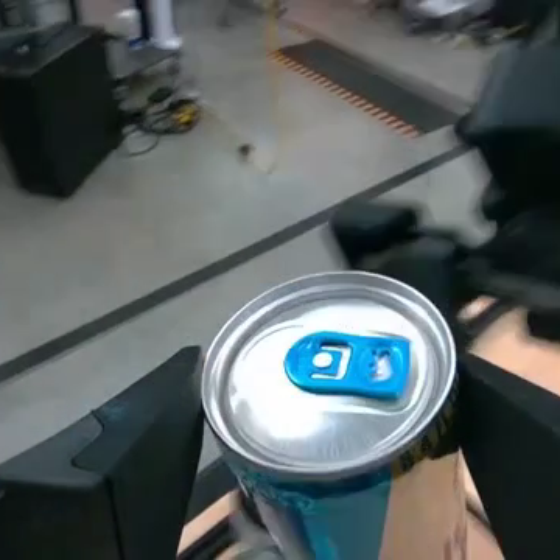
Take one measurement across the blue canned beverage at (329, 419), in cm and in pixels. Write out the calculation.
Real size ≈ 4.4 cm
Endpoints: (210, 427), (453, 412)
Apparent size = sqrt((453 - 210)^2 + (427 - 412)^2) = 243 px
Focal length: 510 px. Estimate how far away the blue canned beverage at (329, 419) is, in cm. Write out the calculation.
Distance from the camera = focal length * real size / apparent size = 510 * 4.4 / 243 = 9.2 cm
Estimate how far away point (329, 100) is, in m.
3.128
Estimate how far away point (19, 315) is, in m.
1.781
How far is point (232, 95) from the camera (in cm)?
310.2
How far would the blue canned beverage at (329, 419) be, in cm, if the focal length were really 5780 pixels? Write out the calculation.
Distance from the camera = focal length * real size / apparent size = 5780 * 4.4 / 243 = 104.7 cm
